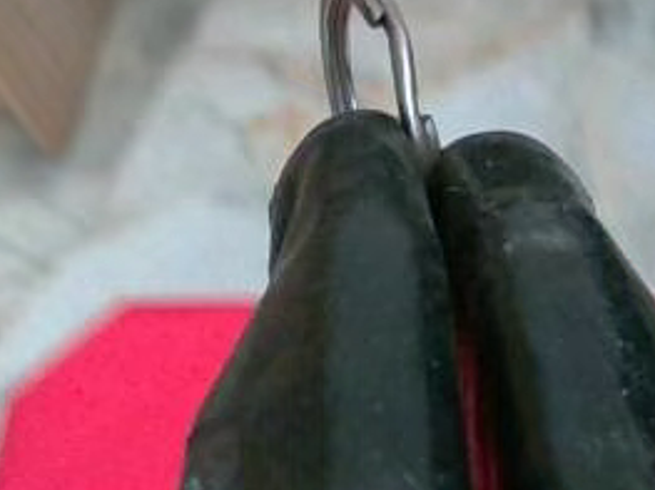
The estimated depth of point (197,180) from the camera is 936mm.
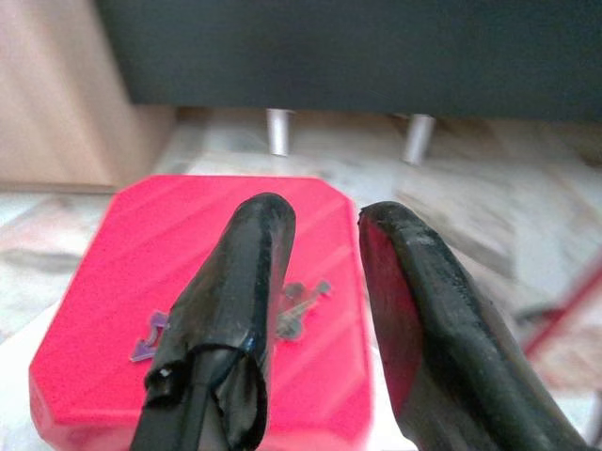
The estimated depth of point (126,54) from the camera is 859mm.
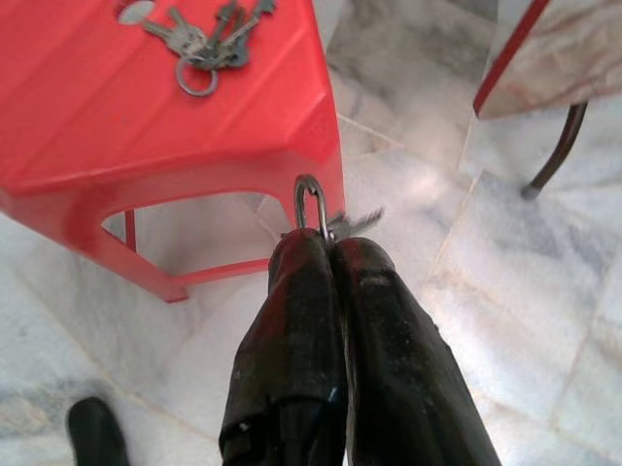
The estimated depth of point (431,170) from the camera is 731mm.
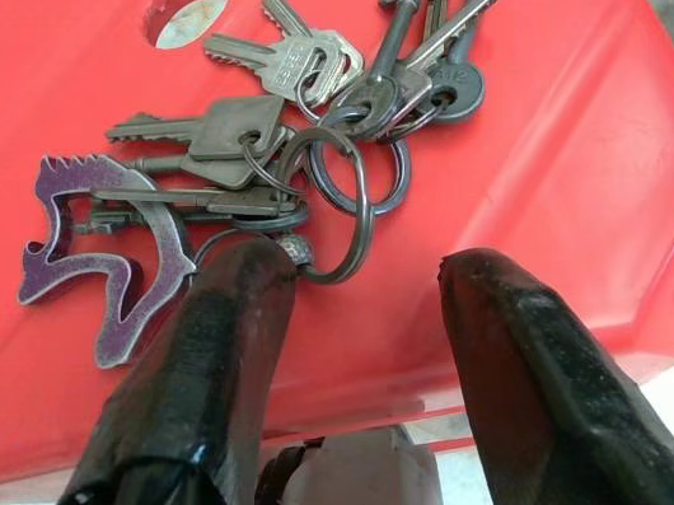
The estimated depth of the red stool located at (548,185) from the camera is 112mm.
